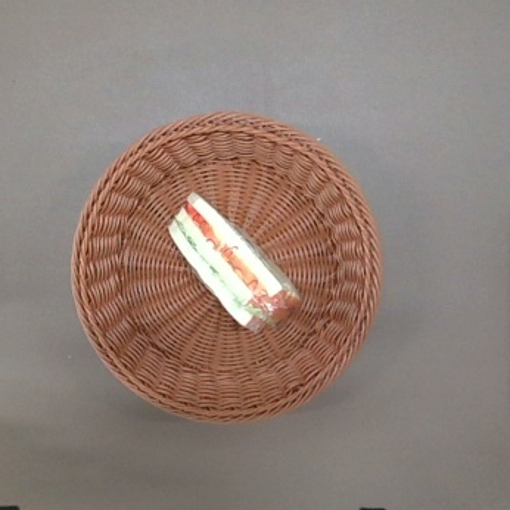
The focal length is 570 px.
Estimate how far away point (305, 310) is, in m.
0.59
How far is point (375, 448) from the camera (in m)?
0.64
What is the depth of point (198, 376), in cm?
59.9
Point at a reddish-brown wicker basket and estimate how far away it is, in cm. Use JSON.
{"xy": [159, 329], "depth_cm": 59.6}
